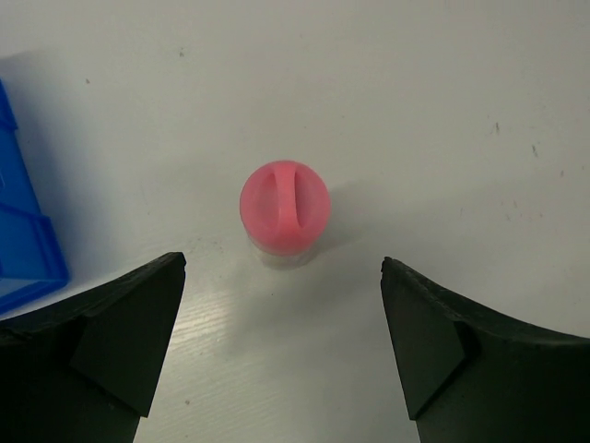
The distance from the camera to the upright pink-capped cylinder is 6 inches.
